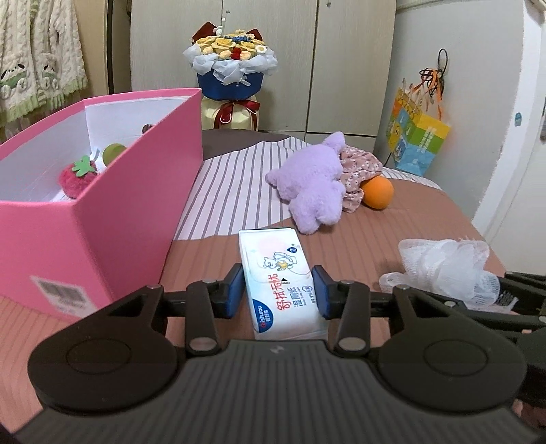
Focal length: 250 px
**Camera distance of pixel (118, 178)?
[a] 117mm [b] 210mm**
a

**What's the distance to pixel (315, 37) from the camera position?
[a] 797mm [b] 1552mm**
a

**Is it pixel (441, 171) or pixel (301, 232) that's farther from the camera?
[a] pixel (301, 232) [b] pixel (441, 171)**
b

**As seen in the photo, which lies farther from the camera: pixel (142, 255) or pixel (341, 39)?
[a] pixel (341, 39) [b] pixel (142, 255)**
a

